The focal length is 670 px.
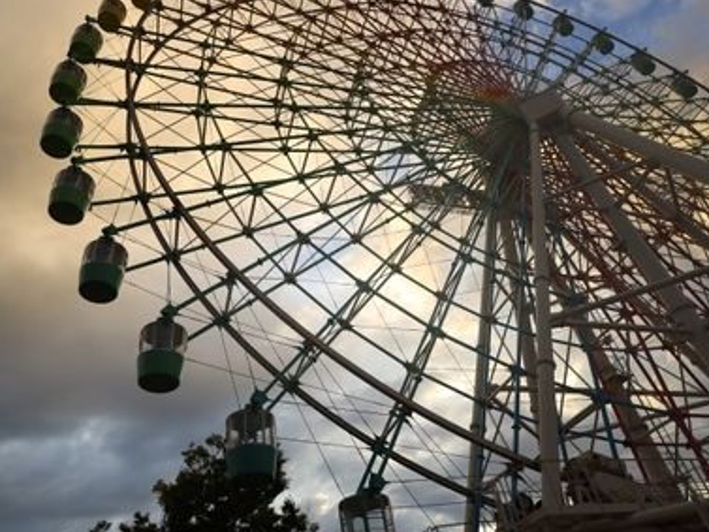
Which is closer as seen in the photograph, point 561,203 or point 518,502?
point 518,502

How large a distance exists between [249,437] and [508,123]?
1037cm

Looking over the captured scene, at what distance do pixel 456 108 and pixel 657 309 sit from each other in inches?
288

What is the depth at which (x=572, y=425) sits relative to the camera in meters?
14.7

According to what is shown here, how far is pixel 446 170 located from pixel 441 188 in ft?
1.72

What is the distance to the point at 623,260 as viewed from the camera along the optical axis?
18380 millimetres

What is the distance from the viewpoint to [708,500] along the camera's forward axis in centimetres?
922

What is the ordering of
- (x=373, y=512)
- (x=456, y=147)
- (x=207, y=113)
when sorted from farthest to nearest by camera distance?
(x=456, y=147)
(x=207, y=113)
(x=373, y=512)

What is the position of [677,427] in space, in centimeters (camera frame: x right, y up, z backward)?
(728, -364, -1592)

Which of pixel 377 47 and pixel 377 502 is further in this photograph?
pixel 377 47

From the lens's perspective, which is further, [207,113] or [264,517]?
[264,517]

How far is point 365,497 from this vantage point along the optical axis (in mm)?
11845

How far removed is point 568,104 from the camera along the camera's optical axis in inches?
657

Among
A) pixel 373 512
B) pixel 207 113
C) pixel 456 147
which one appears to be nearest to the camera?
pixel 373 512

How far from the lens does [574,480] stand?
12847 mm

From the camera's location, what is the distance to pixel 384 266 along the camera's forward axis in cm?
1625

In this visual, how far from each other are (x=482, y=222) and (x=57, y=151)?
10.7 metres

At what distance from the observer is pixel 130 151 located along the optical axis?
47.0ft

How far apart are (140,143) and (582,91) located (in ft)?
41.4

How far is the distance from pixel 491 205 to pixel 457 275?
211 centimetres

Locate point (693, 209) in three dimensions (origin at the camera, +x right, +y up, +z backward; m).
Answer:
(9.37, 1.59, -19.43)

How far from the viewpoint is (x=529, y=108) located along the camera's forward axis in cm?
1659

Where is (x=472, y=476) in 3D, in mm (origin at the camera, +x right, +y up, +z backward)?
(2437, -4369, -14353)
